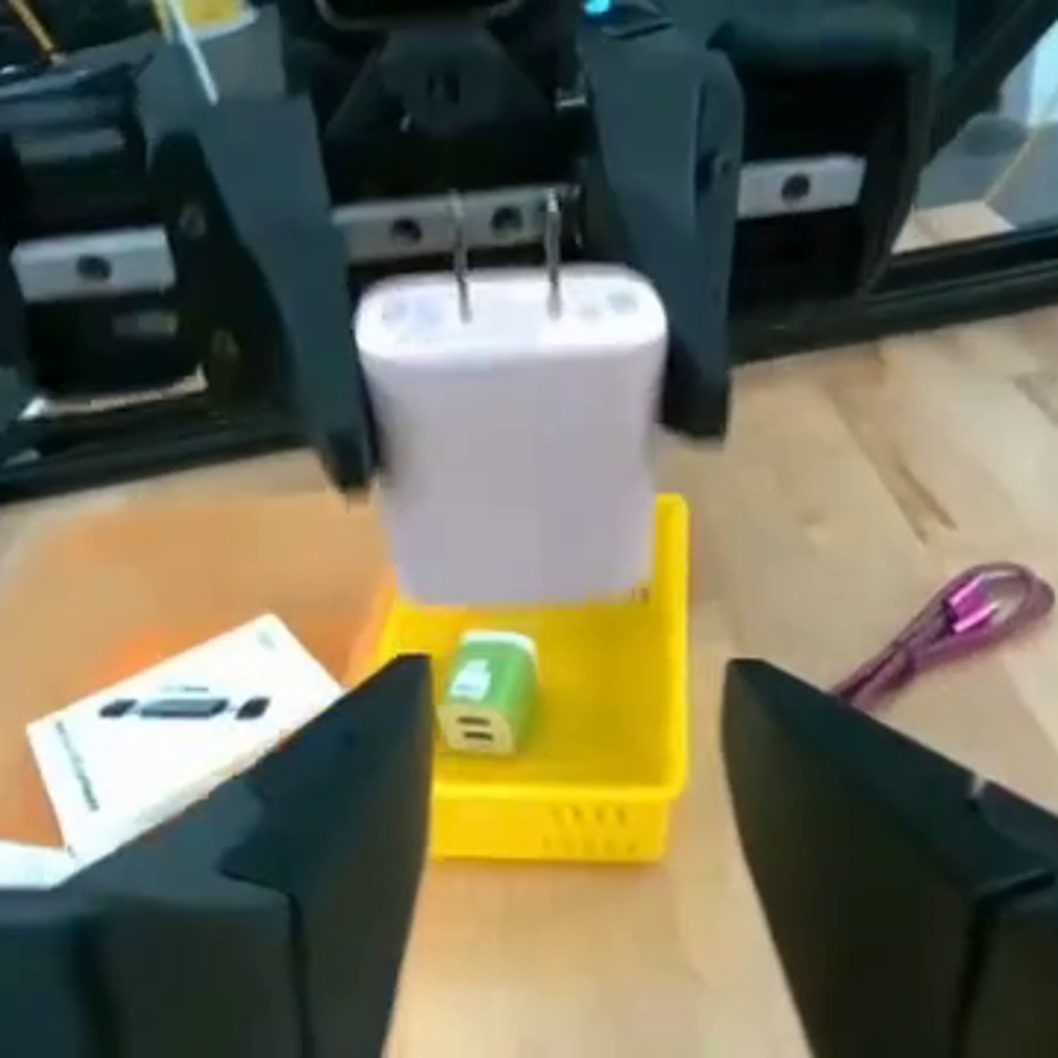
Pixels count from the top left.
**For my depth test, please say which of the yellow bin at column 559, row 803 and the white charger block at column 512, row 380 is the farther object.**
yellow bin

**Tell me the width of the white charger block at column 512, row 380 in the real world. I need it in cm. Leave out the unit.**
3.7

